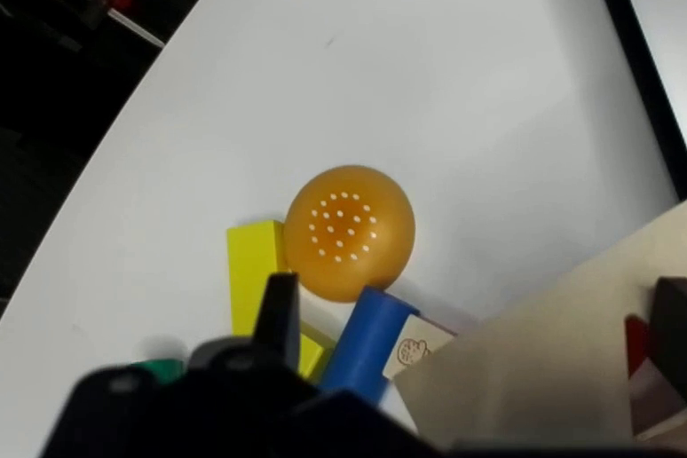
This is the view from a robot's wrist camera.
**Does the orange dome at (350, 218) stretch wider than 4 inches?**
No.

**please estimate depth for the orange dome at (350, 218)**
12 inches.

